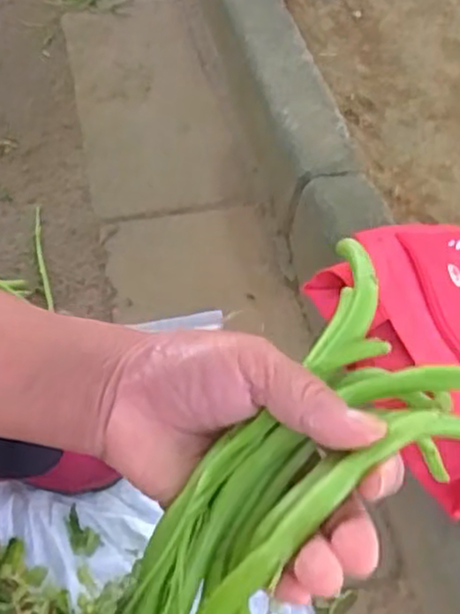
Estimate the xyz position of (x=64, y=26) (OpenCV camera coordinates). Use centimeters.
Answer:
(-29.3, -49.5, 111.3)

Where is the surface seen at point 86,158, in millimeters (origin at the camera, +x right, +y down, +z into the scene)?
(-219, -227, 991)

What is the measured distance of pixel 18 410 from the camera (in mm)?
292

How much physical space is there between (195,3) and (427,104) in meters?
0.435

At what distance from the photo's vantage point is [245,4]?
0.976 m

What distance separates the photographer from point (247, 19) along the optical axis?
971 mm

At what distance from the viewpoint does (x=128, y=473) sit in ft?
0.952

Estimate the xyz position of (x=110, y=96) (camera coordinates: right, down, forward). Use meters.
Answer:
(-0.192, -0.338, 1.036)

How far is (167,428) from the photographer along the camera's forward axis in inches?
11.37

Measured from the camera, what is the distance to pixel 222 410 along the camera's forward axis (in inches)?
11.08

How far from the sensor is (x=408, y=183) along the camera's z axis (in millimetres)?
876

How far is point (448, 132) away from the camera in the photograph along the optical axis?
0.945 m

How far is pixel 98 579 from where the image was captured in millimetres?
705

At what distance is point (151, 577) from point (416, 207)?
0.682 meters

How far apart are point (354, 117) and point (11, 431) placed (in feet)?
2.440

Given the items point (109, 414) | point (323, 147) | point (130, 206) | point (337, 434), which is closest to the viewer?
point (337, 434)

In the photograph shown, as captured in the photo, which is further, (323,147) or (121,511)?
(323,147)

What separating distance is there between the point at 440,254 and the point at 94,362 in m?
0.495

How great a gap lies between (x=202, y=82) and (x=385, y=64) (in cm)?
29.4

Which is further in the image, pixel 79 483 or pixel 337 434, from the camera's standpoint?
pixel 79 483

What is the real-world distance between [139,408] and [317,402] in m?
0.073

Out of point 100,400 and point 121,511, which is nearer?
point 100,400

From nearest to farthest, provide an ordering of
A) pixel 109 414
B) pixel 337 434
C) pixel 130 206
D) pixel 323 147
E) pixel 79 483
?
pixel 337 434 < pixel 109 414 < pixel 79 483 < pixel 323 147 < pixel 130 206
